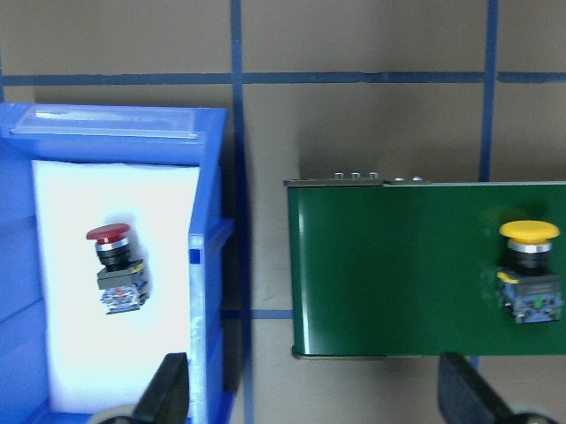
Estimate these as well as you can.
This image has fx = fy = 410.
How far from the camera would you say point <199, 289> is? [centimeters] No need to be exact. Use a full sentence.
Measured from the camera, point <199, 289> is 29 cm away.

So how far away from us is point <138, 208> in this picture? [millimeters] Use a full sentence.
The estimated depth of point <138, 208> from the camera is 388 mm.

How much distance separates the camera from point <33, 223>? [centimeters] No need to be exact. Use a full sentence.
Measured from the camera, point <33, 223> is 39 cm away.

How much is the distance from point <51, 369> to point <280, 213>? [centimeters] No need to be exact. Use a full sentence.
The distance separating point <51, 369> and point <280, 213> is roughly 28 cm.

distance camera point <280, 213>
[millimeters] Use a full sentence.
Looking through the camera, point <280, 213> is about 414 mm away.

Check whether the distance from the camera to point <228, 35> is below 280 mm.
No

